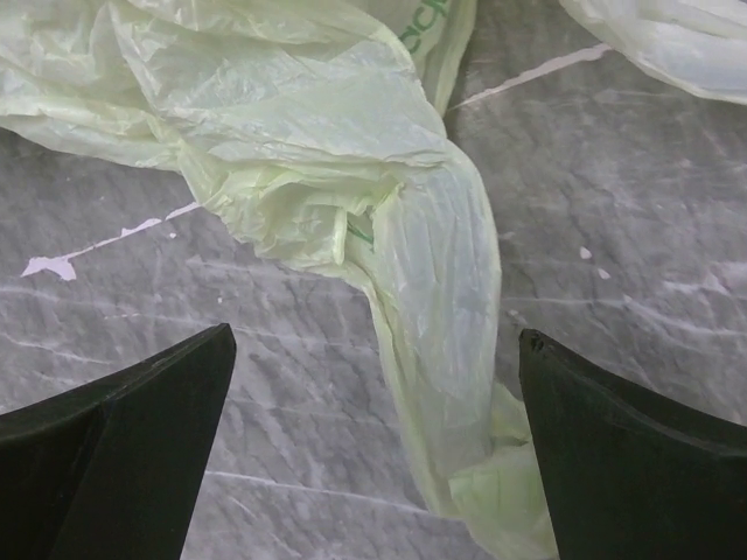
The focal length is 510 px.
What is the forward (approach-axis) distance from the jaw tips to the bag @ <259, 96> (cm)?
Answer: 5.8
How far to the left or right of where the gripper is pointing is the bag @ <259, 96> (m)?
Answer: left 0.034
